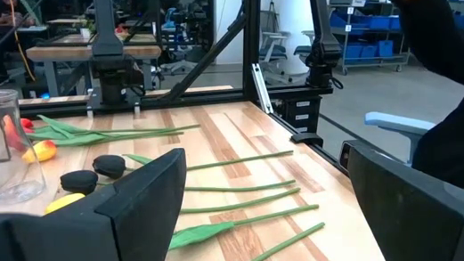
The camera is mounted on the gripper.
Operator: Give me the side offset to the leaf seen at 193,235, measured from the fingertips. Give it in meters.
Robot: Probably 0.072 metres to the left.
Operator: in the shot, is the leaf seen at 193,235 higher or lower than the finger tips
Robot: In the shot, the leaf seen at 193,235 appears lower than the finger tips.
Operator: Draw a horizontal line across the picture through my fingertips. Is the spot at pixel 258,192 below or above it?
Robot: In the picture, the spot at pixel 258,192 is below the fingertips.
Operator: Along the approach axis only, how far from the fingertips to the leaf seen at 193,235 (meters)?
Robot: Around 0.175 metres to go.
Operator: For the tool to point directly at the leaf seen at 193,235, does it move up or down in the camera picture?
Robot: Shift down, then it points at the leaf seen at 193,235.
